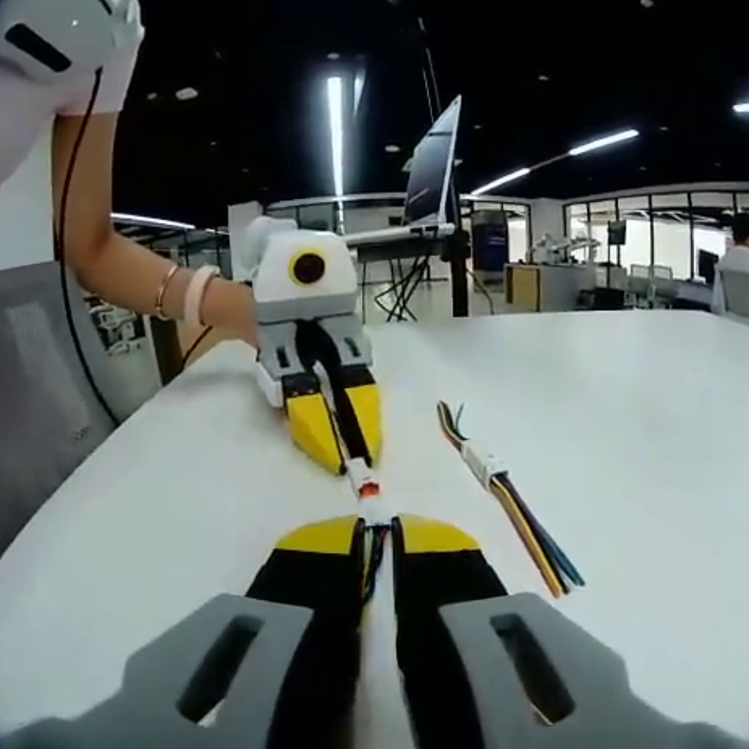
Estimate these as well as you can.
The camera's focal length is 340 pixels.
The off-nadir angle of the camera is 71°.
